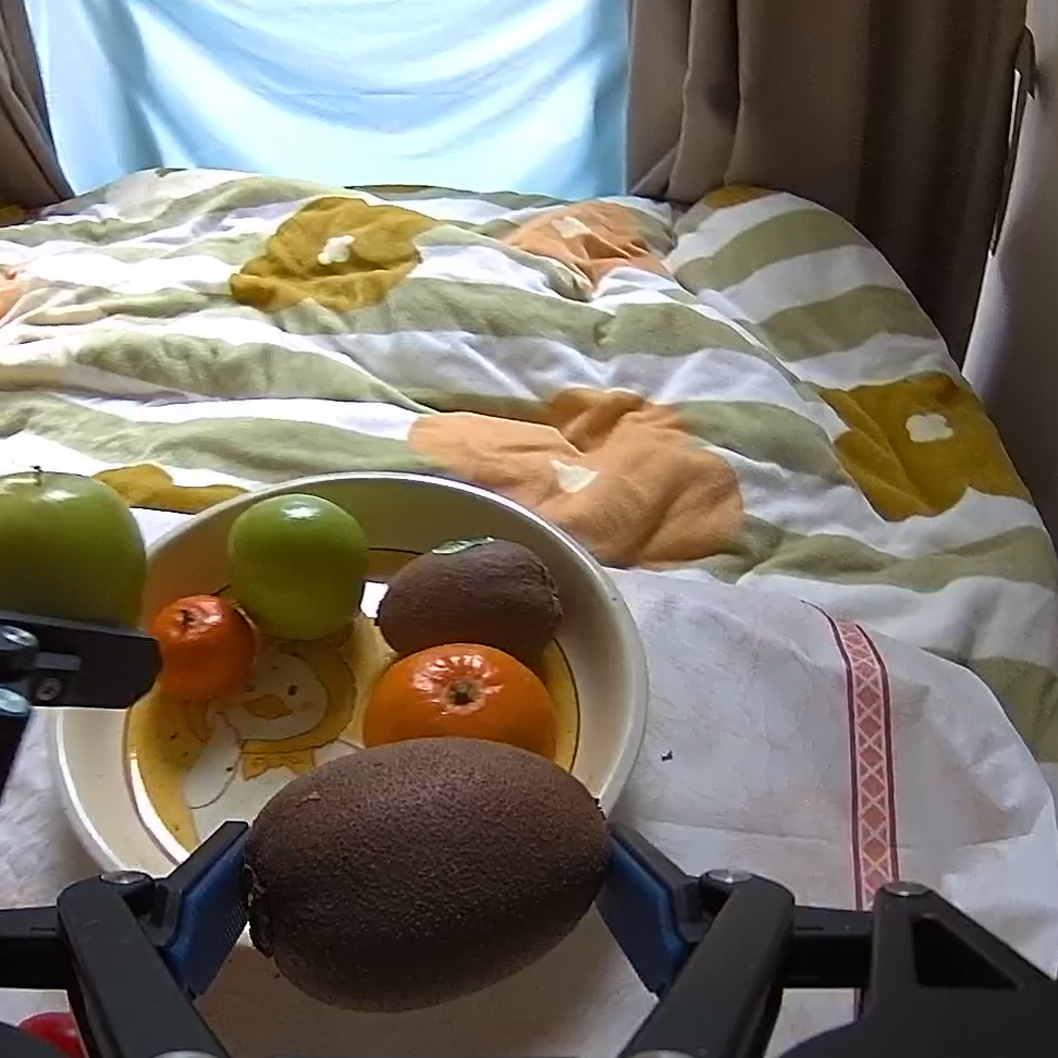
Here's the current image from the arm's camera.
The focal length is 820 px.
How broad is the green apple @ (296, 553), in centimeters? 5.0 centimeters
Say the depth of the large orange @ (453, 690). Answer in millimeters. 234 millimeters
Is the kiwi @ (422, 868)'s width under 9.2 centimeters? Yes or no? Yes
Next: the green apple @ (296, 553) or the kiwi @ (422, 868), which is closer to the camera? The kiwi
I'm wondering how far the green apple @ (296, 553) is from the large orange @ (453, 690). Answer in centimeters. 8.5 centimeters
